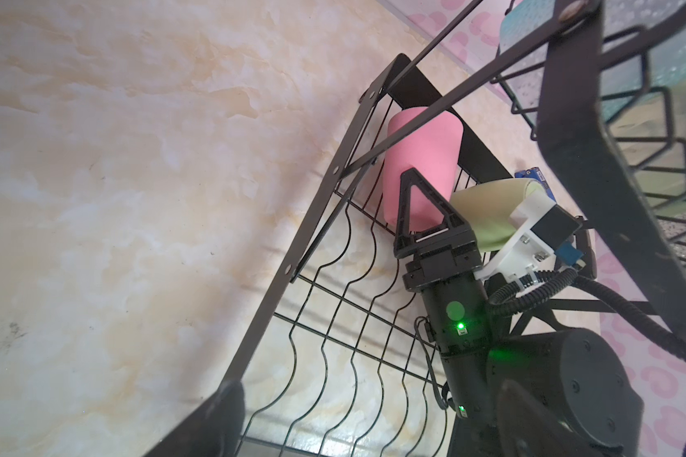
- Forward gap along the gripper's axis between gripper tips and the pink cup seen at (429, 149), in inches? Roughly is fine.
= 8
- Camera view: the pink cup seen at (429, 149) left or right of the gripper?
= right
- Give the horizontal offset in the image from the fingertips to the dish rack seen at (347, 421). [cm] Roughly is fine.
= left: 2
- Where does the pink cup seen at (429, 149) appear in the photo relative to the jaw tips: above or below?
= above
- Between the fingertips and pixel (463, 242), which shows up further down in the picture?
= the fingertips
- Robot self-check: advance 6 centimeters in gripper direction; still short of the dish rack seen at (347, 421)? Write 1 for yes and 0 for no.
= 1
